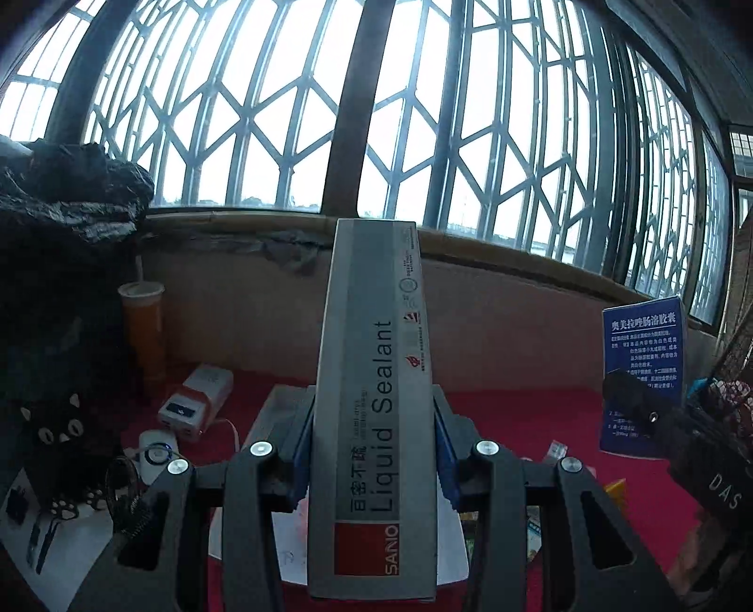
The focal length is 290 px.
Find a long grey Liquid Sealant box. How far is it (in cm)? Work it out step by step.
Location: (376, 376)
Edge pixels: (313, 409), (433, 410)
Size in pixels = √((433 - 313)² + (410 - 409)²) = 120 px
Actual size ≈ 4.1 cm
Depth = focal length × actual size / size in pixels = 290 × 4.1 / 120 = 9.9 cm
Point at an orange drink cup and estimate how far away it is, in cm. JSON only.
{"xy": [143, 329], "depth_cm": 36.5}
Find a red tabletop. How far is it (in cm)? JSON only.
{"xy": [517, 418], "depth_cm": 50.8}
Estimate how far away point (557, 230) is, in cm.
75.4
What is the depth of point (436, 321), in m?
0.54
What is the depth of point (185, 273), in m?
0.44
